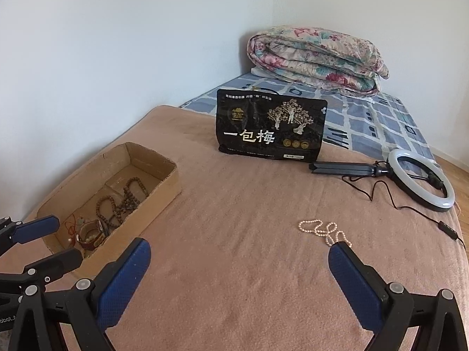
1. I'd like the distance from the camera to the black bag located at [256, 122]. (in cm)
45.3 centimetres
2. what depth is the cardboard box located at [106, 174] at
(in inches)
15.7 inches
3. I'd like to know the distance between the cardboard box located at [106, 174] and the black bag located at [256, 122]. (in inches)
13.5 inches
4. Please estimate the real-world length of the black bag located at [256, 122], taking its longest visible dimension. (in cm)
23.5 centimetres
